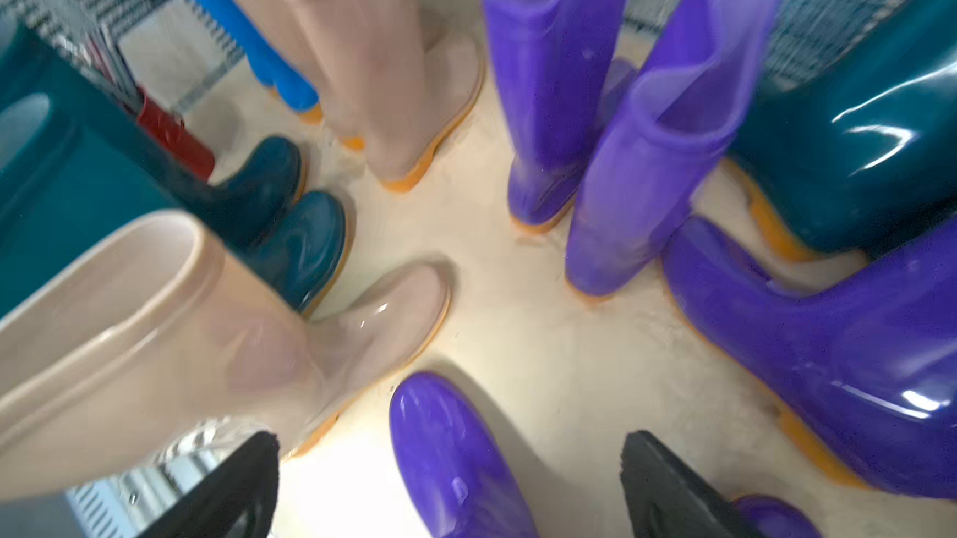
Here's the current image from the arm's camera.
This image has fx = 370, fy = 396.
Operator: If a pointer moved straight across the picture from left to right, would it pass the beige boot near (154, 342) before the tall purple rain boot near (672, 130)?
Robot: yes
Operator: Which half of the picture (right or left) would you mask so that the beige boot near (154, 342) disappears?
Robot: left
